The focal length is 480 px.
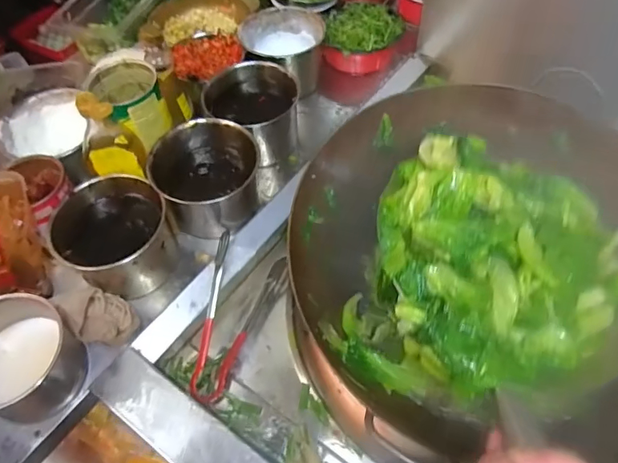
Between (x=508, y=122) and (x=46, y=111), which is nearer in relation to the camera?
(x=508, y=122)

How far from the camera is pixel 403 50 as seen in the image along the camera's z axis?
93.9 cm

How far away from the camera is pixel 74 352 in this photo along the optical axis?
625mm

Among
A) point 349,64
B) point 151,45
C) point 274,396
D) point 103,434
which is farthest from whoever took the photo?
point 103,434

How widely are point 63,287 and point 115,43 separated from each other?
0.494 metres

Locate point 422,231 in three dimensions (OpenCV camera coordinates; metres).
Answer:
(0.121, 0.000, 0.517)

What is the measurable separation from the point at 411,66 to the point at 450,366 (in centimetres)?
66.8

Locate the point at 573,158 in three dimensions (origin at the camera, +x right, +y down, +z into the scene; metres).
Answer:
(0.375, -0.104, 0.688)

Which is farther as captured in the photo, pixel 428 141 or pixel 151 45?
pixel 151 45

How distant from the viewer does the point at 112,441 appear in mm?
1068

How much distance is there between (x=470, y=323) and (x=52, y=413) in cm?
50.1

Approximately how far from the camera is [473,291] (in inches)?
19.11

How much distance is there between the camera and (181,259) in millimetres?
718

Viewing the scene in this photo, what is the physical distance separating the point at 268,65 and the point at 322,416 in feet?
1.735

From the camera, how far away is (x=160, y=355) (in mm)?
639

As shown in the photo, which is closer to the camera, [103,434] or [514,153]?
[514,153]

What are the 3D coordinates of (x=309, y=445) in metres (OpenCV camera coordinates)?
(0.000, 0.264, 0.596)

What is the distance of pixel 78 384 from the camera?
61.3 cm

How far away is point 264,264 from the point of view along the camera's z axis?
29.11 inches

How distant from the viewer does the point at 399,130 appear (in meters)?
0.687

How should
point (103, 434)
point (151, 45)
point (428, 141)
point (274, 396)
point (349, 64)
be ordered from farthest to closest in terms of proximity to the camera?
point (103, 434)
point (349, 64)
point (151, 45)
point (274, 396)
point (428, 141)

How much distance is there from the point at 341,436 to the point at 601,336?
0.321 m

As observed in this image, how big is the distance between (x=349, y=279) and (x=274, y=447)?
232mm
